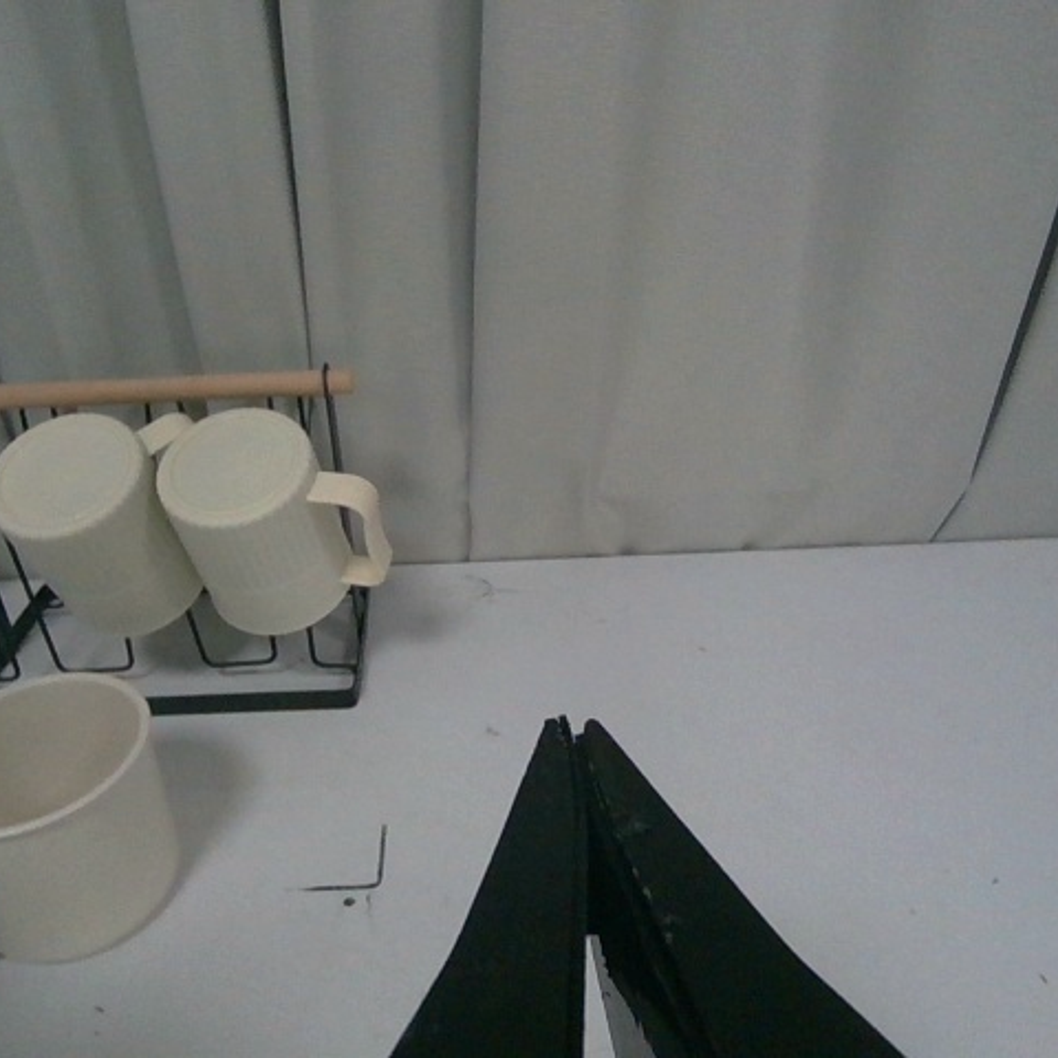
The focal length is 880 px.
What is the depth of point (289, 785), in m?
0.456
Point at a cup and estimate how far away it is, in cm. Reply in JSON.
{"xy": [16, 838], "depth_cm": 32.0}
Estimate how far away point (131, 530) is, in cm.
41.5
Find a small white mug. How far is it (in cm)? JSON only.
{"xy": [252, 505], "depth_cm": 40.4}
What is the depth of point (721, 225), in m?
0.486
